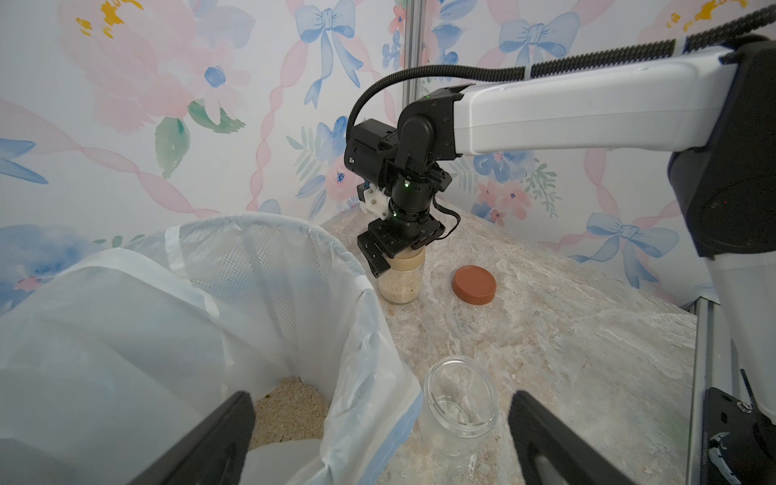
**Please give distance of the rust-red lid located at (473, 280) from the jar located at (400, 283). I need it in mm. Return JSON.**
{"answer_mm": 151}

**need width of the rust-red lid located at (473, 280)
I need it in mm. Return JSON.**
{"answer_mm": 79}

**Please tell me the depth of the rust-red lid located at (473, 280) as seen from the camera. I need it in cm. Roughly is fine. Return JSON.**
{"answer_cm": 52}

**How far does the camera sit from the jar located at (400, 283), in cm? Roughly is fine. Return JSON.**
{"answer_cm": 48}

